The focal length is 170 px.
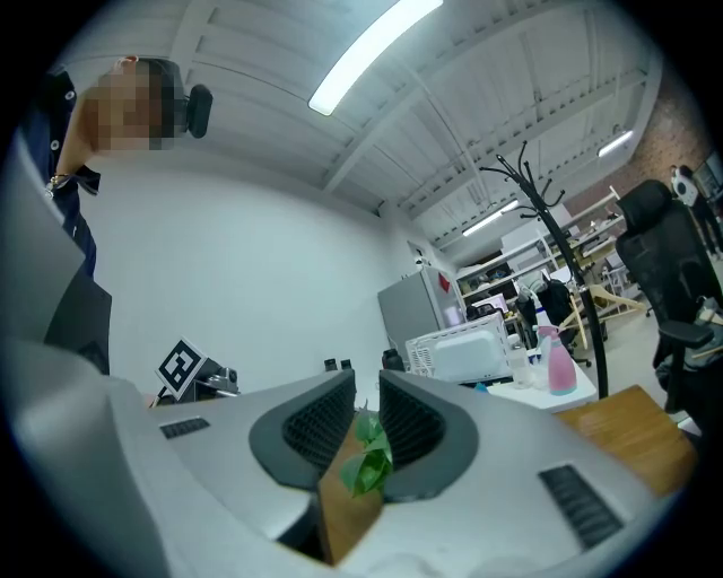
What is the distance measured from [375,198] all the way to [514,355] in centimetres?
223.7

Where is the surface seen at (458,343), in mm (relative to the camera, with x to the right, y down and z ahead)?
(374, 229, 605)

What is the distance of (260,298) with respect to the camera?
0.881 meters

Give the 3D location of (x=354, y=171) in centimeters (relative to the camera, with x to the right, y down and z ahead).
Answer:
(-10.5, -127.3, 167.4)

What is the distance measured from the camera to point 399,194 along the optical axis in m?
2.135

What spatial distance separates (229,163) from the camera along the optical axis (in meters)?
1.011

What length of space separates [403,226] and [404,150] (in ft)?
2.991

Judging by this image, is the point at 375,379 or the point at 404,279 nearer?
the point at 375,379

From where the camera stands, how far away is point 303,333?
0.974m

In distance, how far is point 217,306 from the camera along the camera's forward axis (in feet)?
2.321

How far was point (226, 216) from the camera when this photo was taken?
890 millimetres

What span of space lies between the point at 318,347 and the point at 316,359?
3.00 inches

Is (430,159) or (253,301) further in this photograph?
(430,159)

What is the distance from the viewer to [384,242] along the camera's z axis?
204.3 centimetres

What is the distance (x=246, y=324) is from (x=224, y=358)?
20.6 centimetres

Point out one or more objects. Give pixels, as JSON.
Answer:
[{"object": "black coat stand", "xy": [540, 203]}]

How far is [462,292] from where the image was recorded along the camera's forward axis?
3.179m

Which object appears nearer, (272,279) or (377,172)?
(272,279)
